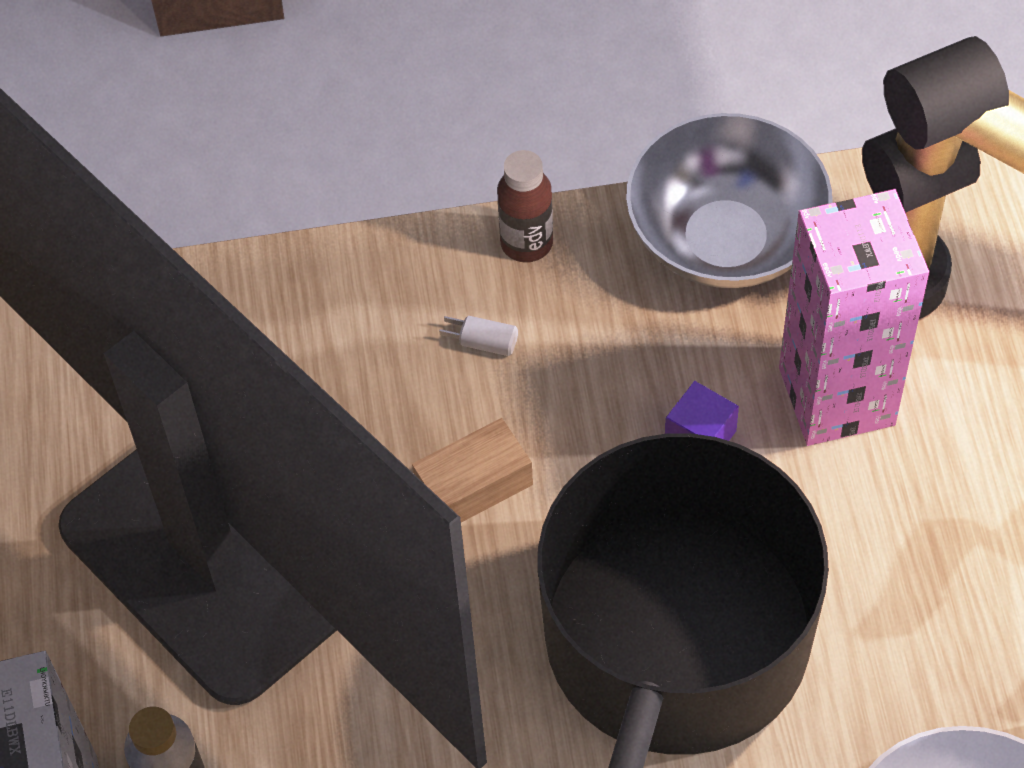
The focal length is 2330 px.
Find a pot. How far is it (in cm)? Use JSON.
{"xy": [680, 593], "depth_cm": 171.3}
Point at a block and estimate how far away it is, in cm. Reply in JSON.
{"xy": [477, 470], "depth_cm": 173.6}
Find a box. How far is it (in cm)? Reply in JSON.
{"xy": [851, 316], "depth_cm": 162.9}
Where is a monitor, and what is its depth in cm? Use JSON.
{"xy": [229, 464], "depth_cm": 155.7}
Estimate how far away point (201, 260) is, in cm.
188.5
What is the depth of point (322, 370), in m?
1.827
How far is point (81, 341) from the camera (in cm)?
166.2
